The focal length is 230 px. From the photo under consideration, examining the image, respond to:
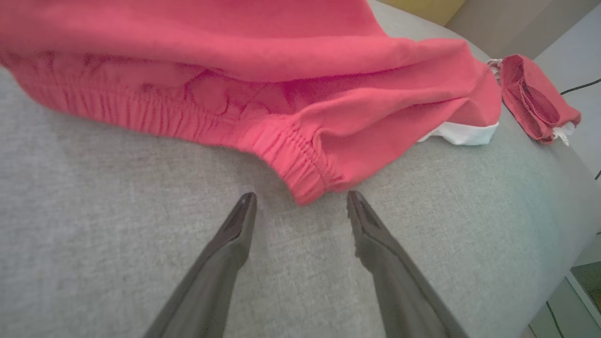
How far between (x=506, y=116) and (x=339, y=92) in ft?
0.98

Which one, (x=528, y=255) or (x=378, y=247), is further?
(x=528, y=255)

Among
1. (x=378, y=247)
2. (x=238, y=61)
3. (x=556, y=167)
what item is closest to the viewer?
(x=378, y=247)

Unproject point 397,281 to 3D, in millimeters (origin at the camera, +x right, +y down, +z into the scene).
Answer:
(28, 29, 64)

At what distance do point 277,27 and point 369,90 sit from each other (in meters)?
0.06

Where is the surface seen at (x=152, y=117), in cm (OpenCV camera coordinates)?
(-6.7, -2.8, 10.2)

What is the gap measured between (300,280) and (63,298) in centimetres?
8.6

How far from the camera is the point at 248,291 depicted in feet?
0.31

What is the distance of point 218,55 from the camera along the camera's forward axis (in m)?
0.09

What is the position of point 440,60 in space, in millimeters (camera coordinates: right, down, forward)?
(108, -92, 173)

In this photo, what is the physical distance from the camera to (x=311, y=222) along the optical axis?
117 millimetres

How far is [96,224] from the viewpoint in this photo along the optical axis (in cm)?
8.3

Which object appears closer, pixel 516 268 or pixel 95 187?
pixel 95 187

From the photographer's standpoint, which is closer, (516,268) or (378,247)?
(378,247)

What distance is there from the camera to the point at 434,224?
151mm

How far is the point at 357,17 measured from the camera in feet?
0.49

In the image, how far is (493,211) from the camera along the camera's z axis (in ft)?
0.61

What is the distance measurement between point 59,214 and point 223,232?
0.201 feet

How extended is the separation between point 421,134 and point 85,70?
0.604 feet

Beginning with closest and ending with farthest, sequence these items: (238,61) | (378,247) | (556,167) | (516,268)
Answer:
(378,247) → (238,61) → (516,268) → (556,167)

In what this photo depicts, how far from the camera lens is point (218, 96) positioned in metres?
0.11

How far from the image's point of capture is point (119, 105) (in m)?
0.10

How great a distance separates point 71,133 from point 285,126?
9.0cm
